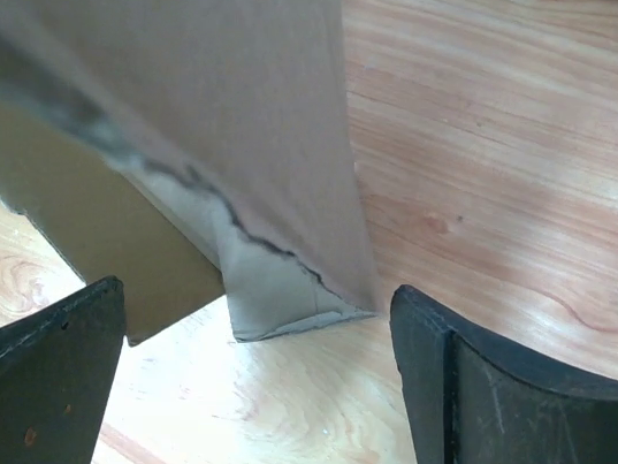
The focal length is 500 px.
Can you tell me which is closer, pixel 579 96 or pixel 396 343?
pixel 396 343

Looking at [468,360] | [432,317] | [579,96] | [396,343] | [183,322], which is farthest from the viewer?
[183,322]

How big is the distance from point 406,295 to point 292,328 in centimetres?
7.3

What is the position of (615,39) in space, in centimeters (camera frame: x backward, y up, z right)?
(-17.7, 6.7, 10.6)

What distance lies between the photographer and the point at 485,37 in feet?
0.611

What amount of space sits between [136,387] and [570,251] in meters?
0.177

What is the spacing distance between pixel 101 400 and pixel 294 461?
0.093 metres

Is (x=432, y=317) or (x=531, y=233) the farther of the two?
(x=531, y=233)

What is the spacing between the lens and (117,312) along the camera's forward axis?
5.37 inches

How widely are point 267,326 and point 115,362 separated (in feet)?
0.219

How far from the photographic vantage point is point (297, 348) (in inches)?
7.61

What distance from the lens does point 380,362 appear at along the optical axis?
187 millimetres

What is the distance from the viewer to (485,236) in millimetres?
182

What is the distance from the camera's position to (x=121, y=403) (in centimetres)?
20.7

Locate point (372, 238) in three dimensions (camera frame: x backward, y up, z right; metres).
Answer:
(-0.190, -0.003, 0.024)

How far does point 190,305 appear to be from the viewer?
156 mm

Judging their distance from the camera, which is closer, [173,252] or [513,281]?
[173,252]

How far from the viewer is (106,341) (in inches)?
5.04

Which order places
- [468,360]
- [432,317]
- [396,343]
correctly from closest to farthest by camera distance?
[468,360]
[432,317]
[396,343]

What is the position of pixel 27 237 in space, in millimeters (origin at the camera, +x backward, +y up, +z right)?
(-223, -3, -133)

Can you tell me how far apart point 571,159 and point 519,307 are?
5.5 cm

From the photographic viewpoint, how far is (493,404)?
0.077m

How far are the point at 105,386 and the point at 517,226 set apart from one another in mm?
145
